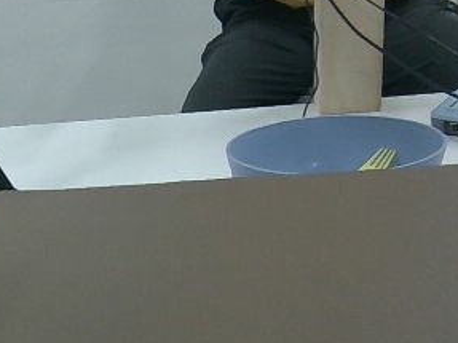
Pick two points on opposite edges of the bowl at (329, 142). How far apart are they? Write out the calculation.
Physical span ≈ 19.8 cm
Edge pixels: (226, 150), (445, 136)
Apparent span = √((445 − 226)² + (150 − 136)²) = 219 px
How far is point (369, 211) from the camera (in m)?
0.513
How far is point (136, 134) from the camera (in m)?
1.166
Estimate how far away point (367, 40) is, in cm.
102.5
